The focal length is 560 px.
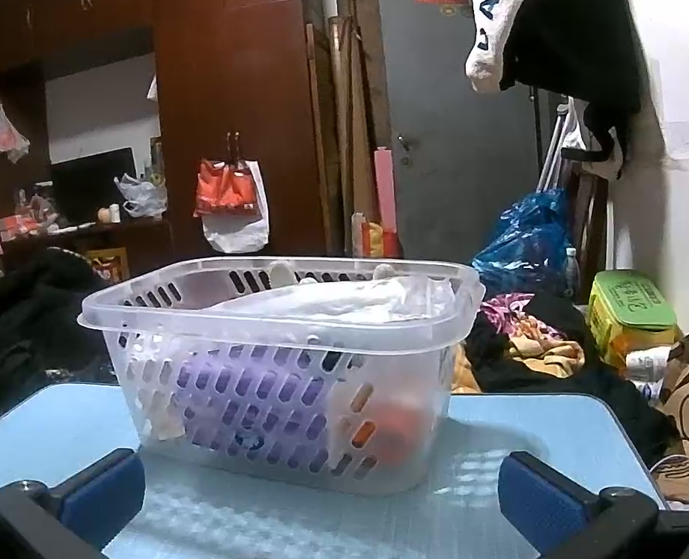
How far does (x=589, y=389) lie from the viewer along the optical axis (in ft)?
3.47

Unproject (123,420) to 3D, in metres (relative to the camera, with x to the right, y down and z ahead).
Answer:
(-0.209, 0.131, 0.489)

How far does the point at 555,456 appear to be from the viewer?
39.5cm

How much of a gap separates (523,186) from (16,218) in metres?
2.90

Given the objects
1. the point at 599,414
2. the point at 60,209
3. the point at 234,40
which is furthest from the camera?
the point at 60,209

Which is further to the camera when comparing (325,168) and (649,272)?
(325,168)

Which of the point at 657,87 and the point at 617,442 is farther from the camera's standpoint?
the point at 657,87

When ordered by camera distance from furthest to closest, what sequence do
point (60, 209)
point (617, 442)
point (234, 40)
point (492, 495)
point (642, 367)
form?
point (60, 209) → point (234, 40) → point (642, 367) → point (617, 442) → point (492, 495)

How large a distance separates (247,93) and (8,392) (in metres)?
1.92

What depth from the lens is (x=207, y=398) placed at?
383 mm

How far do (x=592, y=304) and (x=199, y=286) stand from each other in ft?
3.60

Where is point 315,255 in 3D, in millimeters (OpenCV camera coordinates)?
(-138, -116, 2686)

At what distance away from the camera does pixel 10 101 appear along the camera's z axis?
9.546 ft

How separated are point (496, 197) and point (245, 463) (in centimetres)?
264.2

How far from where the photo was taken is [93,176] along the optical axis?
3.02 m

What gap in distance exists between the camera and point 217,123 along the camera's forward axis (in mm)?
2616

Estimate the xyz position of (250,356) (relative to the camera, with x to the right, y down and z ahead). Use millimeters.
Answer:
(-61, 50, 357)

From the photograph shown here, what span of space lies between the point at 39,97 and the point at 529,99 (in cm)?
302.3

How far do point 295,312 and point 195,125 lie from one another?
2.51m

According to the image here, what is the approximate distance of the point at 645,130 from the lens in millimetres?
1285

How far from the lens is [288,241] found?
8.818ft

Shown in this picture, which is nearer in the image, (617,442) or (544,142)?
(617,442)

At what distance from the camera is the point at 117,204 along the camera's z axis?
292.3 centimetres
